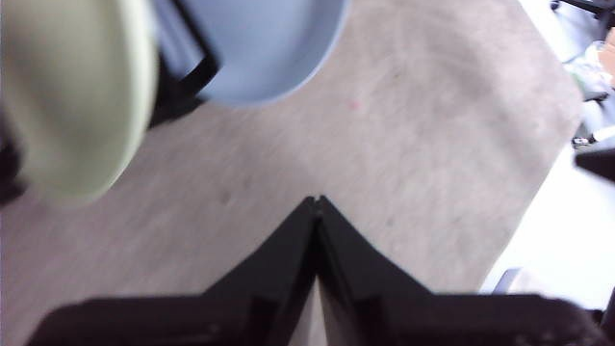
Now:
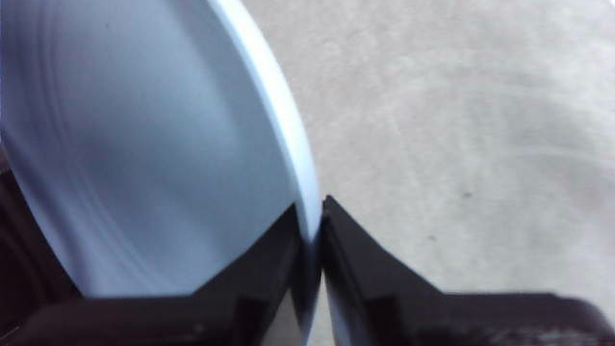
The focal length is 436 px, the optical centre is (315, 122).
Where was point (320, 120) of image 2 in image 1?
hidden
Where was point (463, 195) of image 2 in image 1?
[394, 74]
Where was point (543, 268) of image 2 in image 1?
[440, 124]
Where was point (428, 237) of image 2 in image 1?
[373, 92]
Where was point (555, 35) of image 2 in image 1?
out of view
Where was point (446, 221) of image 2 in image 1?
[384, 86]
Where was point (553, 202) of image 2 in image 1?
[450, 90]
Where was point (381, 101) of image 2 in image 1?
[349, 8]
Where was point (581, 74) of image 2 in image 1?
[477, 19]
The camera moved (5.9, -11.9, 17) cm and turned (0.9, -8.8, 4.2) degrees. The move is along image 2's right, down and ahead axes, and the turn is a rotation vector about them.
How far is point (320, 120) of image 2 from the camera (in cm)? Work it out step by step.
Match in image 1: hidden, so can't triangulate
Estimated depth ≈ 32.5 cm
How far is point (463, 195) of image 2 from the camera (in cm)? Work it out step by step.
Match in image 1: (394, 74)
Lens distortion: small
With the camera's turn undone = (394, 74) rotated by (-0.9, 8.8, -4.2) degrees = (462, 71)
Shift in y = 71 − 195 = -124 px
Pixels from centre = 71 − 122 = -51 px
Depth = (focal length × move down − pixels from centre × move ahead) / shift = (436 × (-11.9) − (-51) × 17) / (-124) = (-5188.4 − (-867)) / (-124) = -4321.4 / (-124) = 34.8 cm
